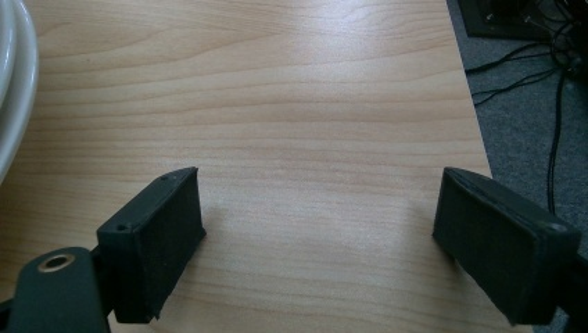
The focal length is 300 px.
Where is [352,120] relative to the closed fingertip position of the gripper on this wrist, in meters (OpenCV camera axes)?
(0.016, -0.026, 0.014)

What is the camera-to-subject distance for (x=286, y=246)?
3.99 inches

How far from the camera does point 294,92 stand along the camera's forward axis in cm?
13.3

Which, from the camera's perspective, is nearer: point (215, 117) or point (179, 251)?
point (179, 251)

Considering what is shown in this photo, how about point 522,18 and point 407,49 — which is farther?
point 522,18

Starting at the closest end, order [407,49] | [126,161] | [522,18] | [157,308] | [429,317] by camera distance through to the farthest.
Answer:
[157,308], [429,317], [126,161], [407,49], [522,18]

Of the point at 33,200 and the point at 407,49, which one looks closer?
the point at 33,200

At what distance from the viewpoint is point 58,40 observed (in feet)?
0.49

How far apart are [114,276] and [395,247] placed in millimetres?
82

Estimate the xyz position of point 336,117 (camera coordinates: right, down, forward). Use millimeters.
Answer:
(18, -21, 127)

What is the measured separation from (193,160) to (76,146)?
4.8cm

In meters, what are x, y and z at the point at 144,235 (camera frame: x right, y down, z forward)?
(-0.030, 0.014, 0.061)

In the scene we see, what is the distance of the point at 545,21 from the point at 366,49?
4.732 ft

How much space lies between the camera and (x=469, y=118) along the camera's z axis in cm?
12.7

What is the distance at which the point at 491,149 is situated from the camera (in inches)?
34.99

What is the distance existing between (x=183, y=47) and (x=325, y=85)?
7.2 cm

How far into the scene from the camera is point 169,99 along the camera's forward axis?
0.13m

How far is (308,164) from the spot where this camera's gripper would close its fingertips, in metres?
0.009

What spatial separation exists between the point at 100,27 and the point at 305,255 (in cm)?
15.4

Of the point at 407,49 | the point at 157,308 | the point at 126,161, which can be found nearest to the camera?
the point at 157,308

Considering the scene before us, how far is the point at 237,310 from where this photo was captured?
92 millimetres

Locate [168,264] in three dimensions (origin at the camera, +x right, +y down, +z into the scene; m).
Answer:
(-0.029, 0.023, 0.070)

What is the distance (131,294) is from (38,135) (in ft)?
0.33

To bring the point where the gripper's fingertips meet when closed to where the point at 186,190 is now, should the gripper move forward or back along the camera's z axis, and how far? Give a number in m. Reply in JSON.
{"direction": "back", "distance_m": 0.032}

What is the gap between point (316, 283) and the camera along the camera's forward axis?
0.10 metres

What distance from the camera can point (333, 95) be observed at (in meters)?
0.13

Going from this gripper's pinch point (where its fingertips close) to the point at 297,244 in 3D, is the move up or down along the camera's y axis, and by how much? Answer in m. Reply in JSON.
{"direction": "down", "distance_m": 0.020}
